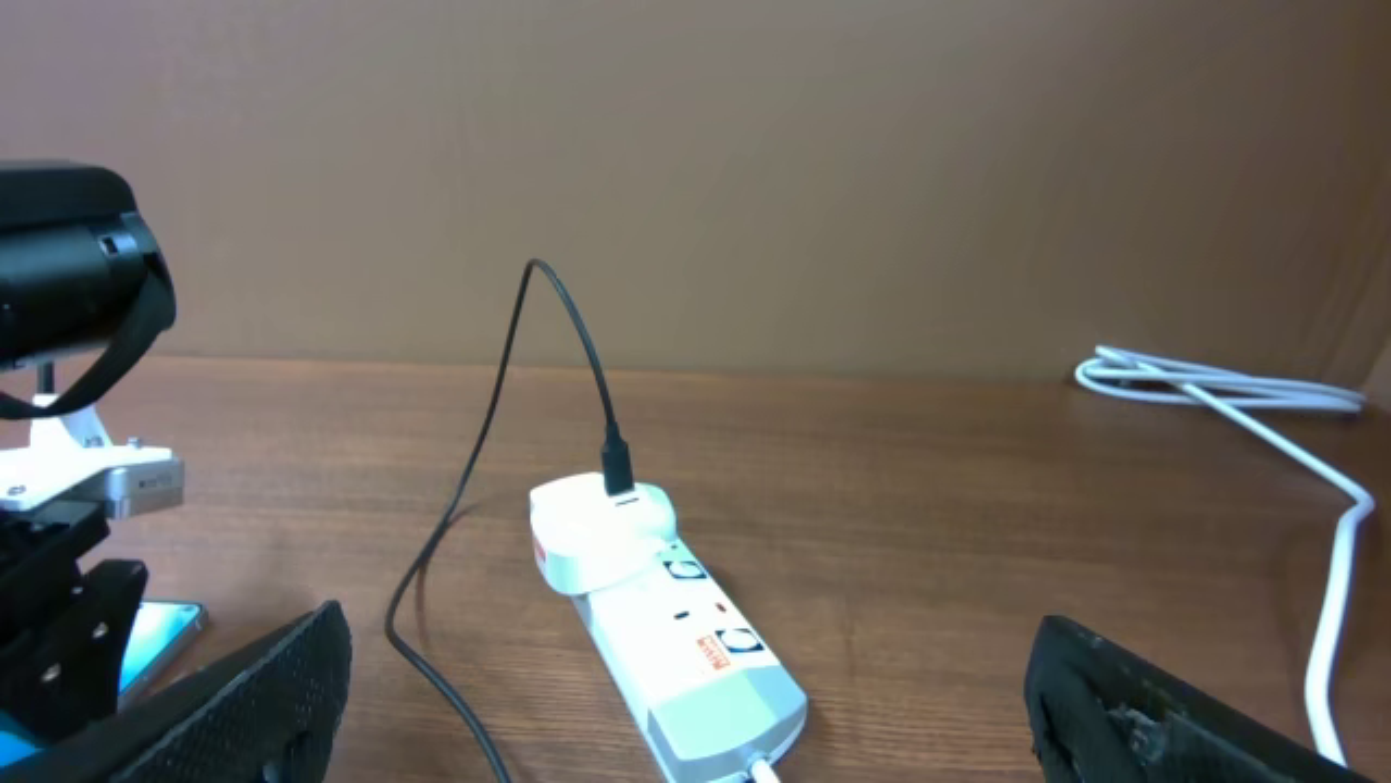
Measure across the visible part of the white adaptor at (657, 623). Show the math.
Real span ~ 6.4 cm
Edge pixels: (602, 657), (718, 588)
Span in the image = sqrt((718 - 602)**2 + (657 - 588)**2) = 135 px
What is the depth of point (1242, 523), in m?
0.43
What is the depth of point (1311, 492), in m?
0.47
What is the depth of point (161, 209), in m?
0.61
